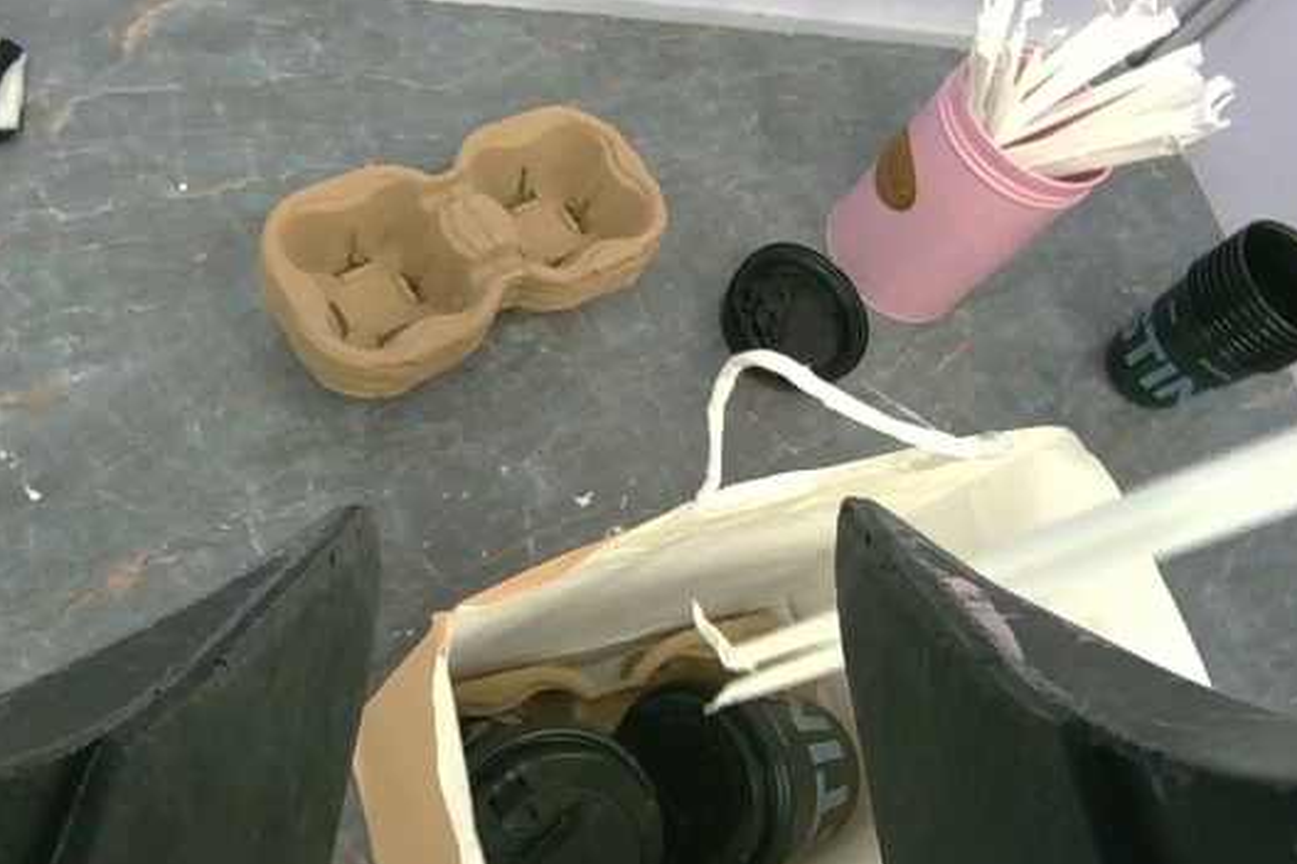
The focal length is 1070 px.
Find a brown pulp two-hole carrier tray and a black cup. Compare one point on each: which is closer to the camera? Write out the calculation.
Brown pulp two-hole carrier tray: pixel (402, 249), depth ≈ 56.1 cm
Black cup: pixel (1256, 311), depth ≈ 63.9 cm
Depths: 56.1 < 63.9
Closer: brown pulp two-hole carrier tray
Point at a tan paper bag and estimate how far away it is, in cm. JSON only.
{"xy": [973, 503], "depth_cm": 36.1}
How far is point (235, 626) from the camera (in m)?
0.100
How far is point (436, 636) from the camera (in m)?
0.263
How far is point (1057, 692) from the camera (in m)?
0.083
